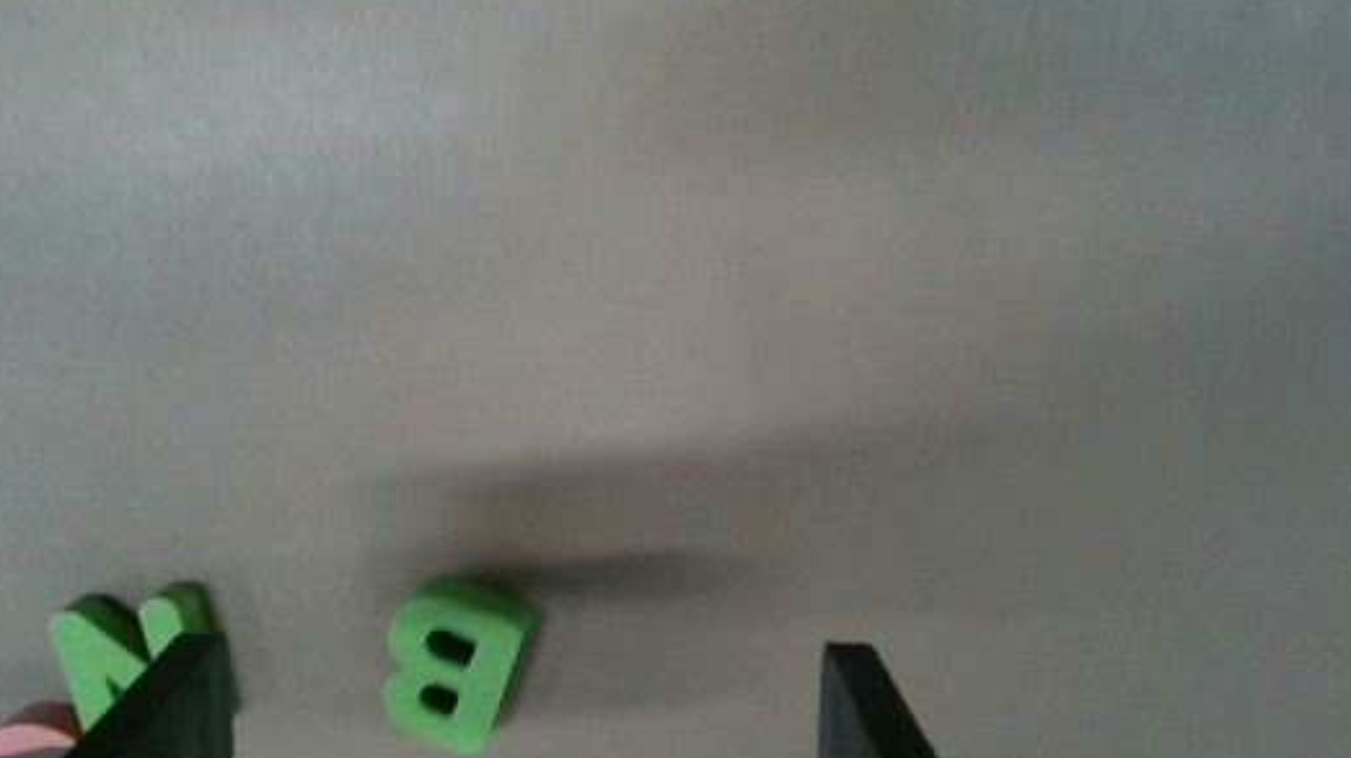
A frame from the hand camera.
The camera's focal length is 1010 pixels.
Input: Which way, right or left, should the small green letter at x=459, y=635 be shifted to be centred horizontally in the image?
Output: right
Input: Can you confirm whether the small green letter is narrower than 10 millimeters?
Output: no
